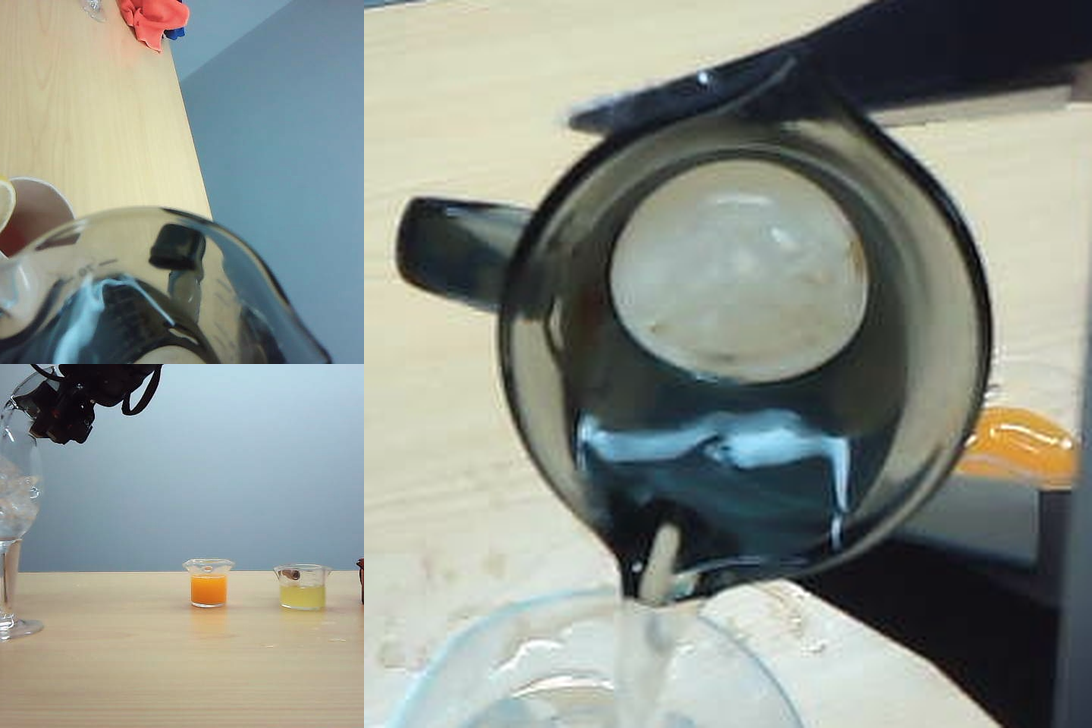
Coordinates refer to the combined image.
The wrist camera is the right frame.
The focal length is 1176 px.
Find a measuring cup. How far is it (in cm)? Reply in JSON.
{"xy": [742, 347], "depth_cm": 16.0}
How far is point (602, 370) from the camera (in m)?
0.160
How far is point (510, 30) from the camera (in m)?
0.660
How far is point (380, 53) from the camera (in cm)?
63.9
